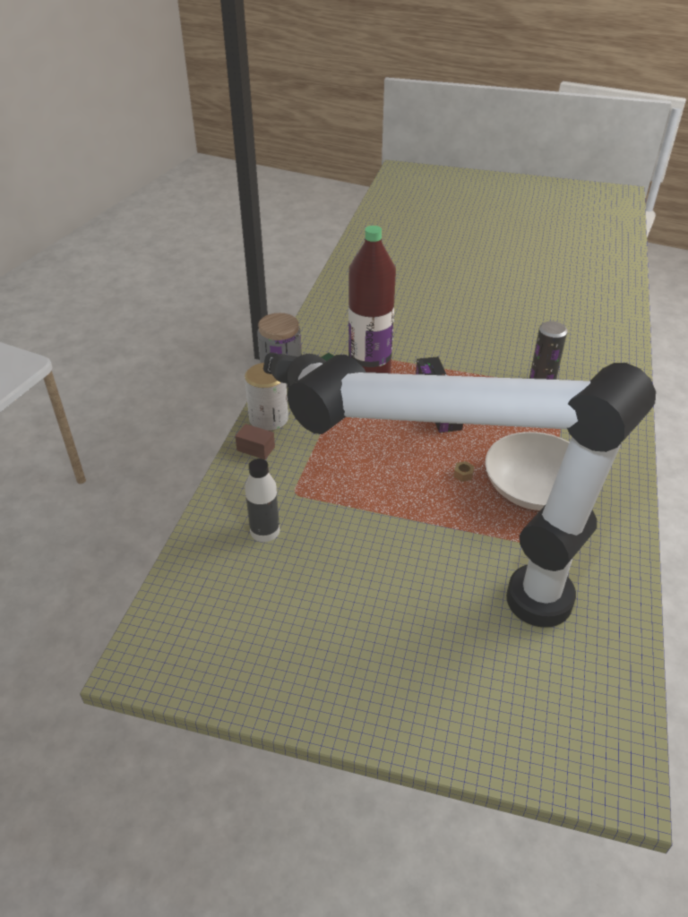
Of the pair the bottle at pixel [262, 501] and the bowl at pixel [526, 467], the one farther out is the bowl.
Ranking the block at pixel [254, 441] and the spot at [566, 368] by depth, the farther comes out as the spot at [566, 368].
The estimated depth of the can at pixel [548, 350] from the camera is 149 centimetres.
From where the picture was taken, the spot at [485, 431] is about 147 centimetres away.
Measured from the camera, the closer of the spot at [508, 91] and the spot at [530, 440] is the spot at [530, 440].
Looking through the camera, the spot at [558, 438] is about 138 centimetres away.
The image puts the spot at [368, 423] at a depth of 148 centimetres.
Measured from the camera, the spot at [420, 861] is 164 centimetres away.
